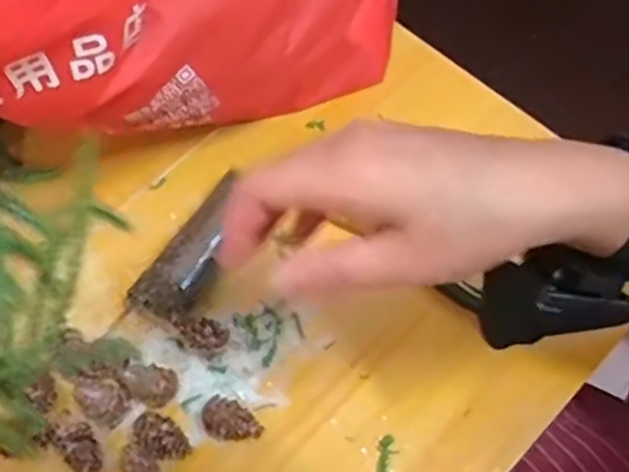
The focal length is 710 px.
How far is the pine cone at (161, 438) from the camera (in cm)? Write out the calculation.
Endpoints: (137, 416), (190, 454)
Real span ≈ 3.7 cm
Span in the image = √((190 - 137)² + (454 - 416)²) = 65 px
Distance = focal length × real span / span in the image = 710 × 3.7 / 65 = 40.4 cm
